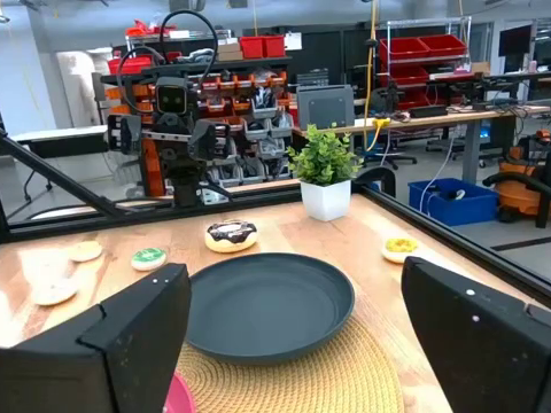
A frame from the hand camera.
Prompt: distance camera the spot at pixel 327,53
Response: about 3.54 m

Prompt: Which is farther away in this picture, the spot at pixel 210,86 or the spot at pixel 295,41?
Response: the spot at pixel 295,41

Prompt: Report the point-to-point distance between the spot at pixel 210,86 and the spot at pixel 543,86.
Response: about 4.70 m

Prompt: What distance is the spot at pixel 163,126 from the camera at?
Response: about 0.57 m

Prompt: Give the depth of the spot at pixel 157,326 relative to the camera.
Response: about 0.08 m

